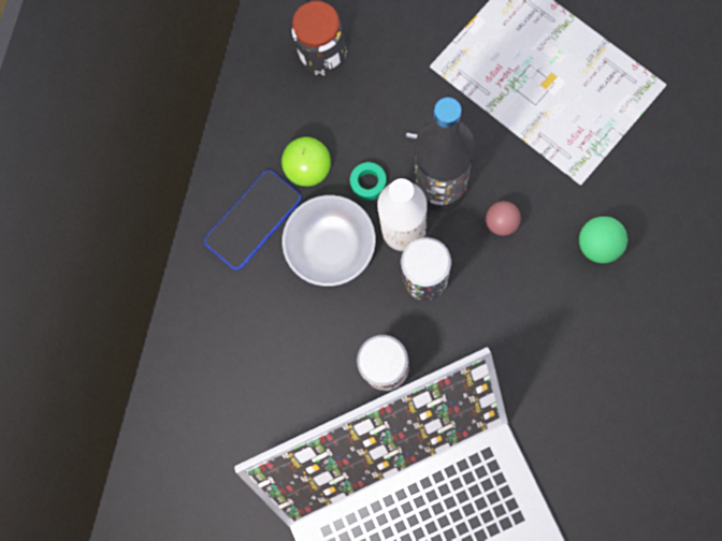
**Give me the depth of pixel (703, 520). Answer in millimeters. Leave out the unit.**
1127

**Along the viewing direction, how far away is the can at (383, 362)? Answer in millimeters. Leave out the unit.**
1079

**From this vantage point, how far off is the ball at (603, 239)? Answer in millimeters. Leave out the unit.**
1149

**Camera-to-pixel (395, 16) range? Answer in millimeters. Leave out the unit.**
1309

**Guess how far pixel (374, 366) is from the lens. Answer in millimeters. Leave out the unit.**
1078

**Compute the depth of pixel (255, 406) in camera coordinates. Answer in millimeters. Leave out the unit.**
1200

